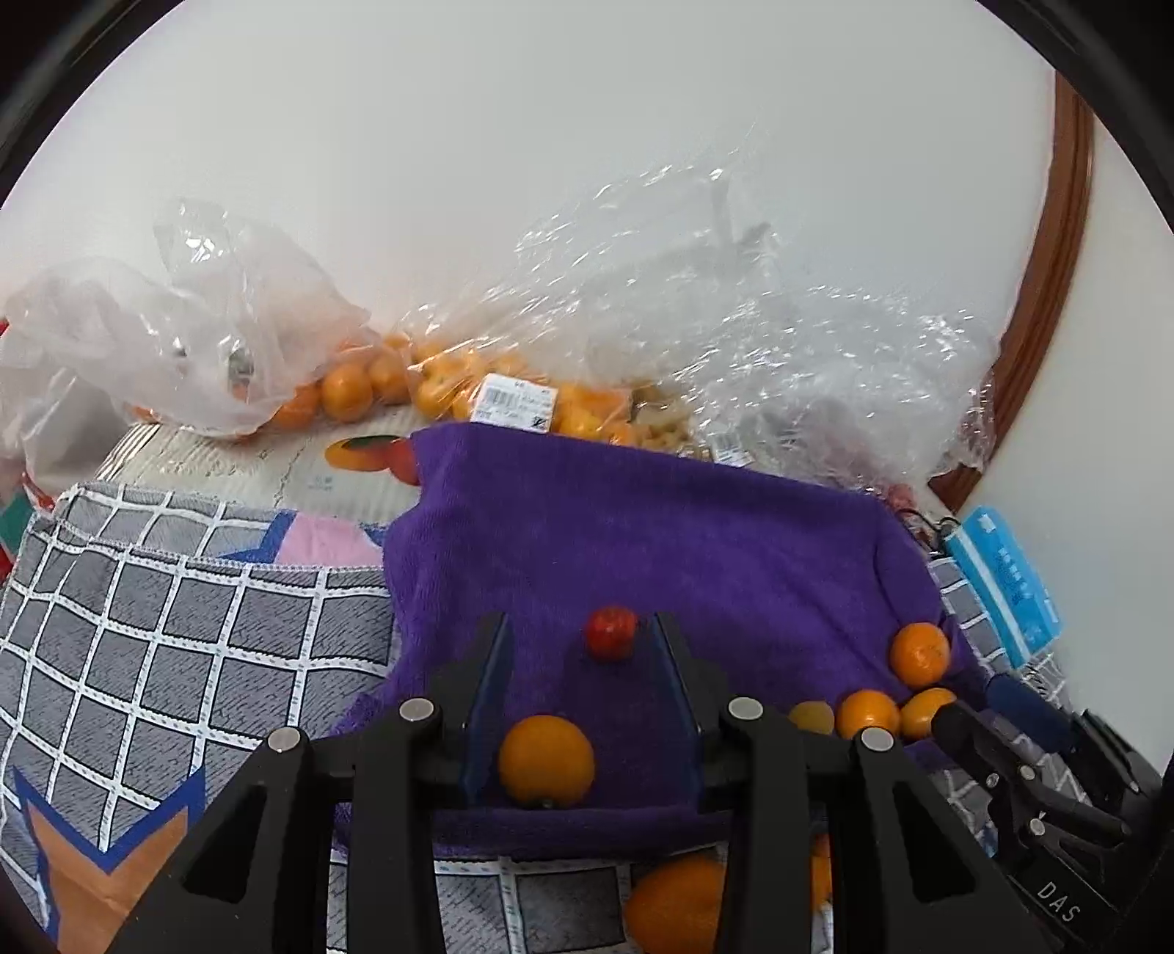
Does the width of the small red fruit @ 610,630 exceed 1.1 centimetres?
Yep.
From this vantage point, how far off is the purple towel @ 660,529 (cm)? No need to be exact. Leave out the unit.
27
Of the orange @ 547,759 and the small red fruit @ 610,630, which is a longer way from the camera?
small red fruit
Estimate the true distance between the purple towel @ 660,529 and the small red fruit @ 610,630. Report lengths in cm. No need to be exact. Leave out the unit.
10
